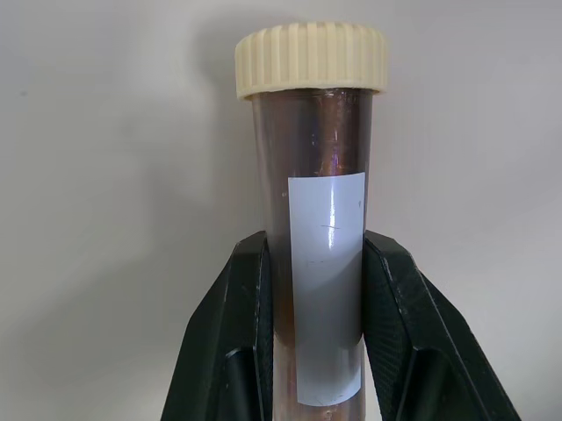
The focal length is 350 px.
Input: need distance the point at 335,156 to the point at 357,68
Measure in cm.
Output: 1.7
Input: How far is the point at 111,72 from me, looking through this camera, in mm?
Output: 89
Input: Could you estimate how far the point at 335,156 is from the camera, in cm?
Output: 7.0
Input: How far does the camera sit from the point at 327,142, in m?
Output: 0.070
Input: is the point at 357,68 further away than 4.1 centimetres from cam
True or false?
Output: True
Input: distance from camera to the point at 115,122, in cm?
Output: 9.2
